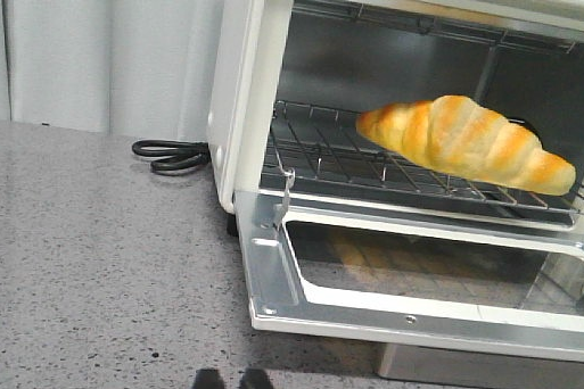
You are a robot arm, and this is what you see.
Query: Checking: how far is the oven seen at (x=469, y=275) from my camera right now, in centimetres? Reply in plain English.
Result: Relative to the camera, the oven seen at (x=469, y=275) sits at a depth of 43.2cm.
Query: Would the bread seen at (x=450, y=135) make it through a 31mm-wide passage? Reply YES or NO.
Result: NO
